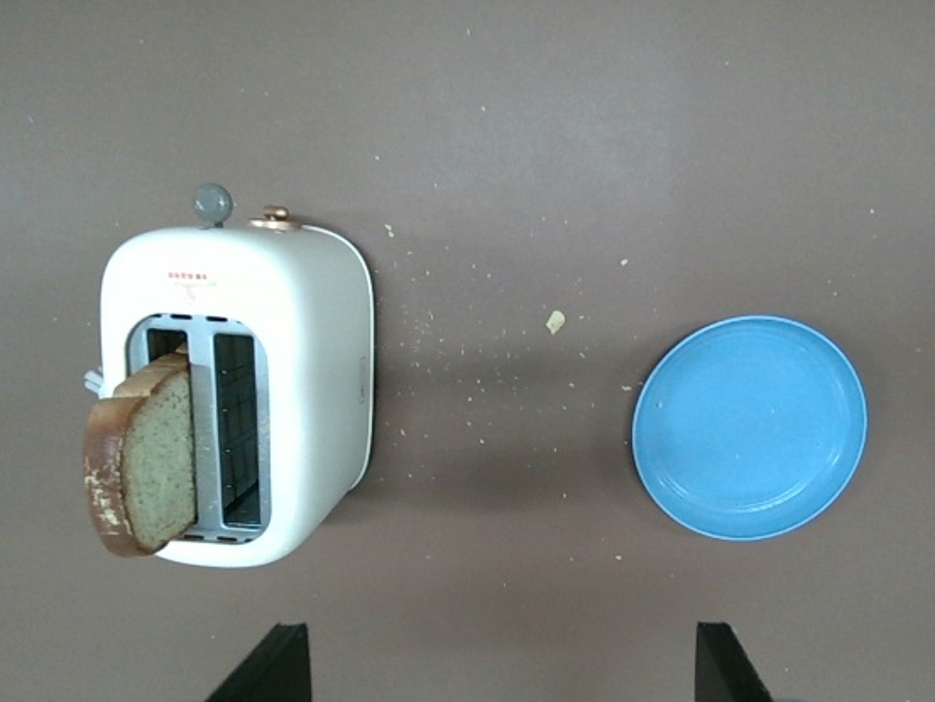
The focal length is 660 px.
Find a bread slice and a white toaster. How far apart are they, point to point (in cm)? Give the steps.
Bread slice: pixel (137, 445), depth ≈ 36.2 cm
White toaster: pixel (267, 298), depth ≈ 39.2 cm
Offset in the image plane ≈ 10.5 cm
Depth offset = 39.2 - 36.2 = 3.0 cm
Straight-line distance = √(offset in the image plane² + depth offset²) = √(10.5² + 3.0²) = 10.9 cm
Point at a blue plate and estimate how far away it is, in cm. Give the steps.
Location: (749, 428)
Opposite edges: (666, 512), (833, 345)
Size in pixels = √((833 - 666)² + (512 - 345)²) = 236 px
True size ≈ 19.9 cm
Distance = focal length × true size / size in pixels = 660 × 19.9 / 236 = 55.7 cm
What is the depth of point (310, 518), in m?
0.45
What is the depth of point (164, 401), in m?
0.39
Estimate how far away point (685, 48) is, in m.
0.50
